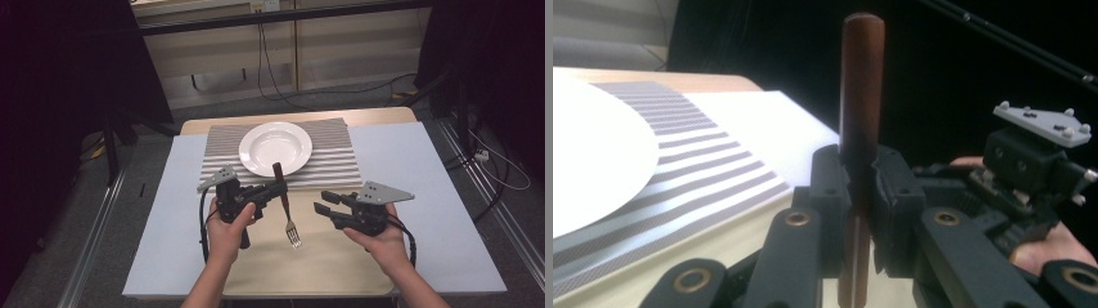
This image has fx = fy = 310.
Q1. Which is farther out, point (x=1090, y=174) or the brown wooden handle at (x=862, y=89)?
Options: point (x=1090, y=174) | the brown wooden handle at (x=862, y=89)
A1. point (x=1090, y=174)

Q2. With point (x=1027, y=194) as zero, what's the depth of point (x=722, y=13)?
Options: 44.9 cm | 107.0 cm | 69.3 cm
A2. 107.0 cm

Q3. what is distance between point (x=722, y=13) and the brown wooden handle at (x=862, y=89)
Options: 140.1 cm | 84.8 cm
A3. 140.1 cm

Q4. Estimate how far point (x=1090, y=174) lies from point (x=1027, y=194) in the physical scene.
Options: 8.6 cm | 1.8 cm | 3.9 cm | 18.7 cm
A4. 3.9 cm

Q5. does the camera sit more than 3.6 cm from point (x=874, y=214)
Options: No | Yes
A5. Yes

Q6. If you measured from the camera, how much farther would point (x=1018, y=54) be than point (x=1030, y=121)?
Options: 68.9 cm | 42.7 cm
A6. 68.9 cm

